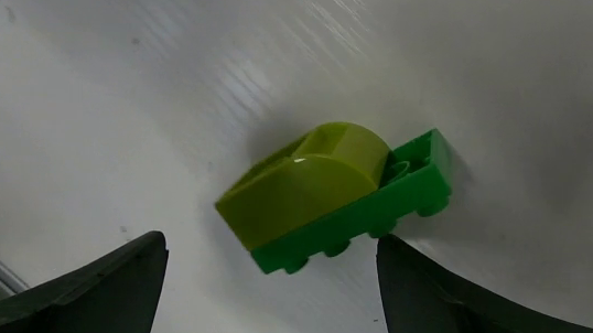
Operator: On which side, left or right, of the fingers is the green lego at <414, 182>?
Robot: right
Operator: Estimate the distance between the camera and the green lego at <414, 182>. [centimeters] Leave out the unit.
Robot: 11.1
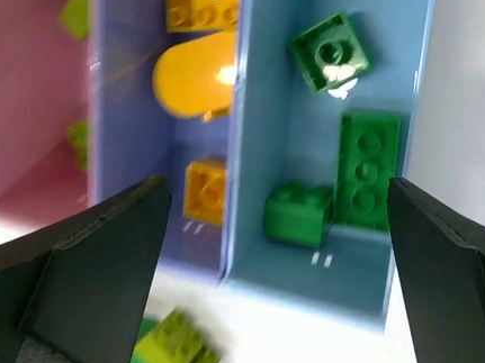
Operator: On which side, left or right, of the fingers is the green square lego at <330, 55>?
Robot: right
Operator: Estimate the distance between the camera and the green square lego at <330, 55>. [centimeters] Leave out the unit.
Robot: 23.0
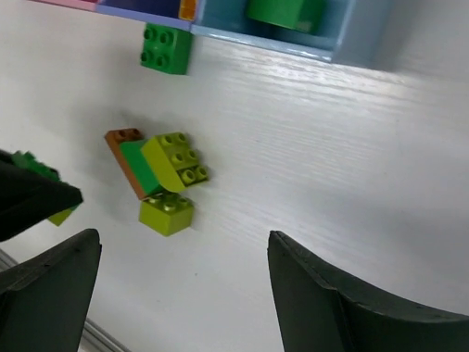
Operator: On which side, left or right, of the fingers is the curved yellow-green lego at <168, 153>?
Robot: left
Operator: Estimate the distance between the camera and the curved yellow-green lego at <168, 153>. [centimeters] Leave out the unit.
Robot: 27.0
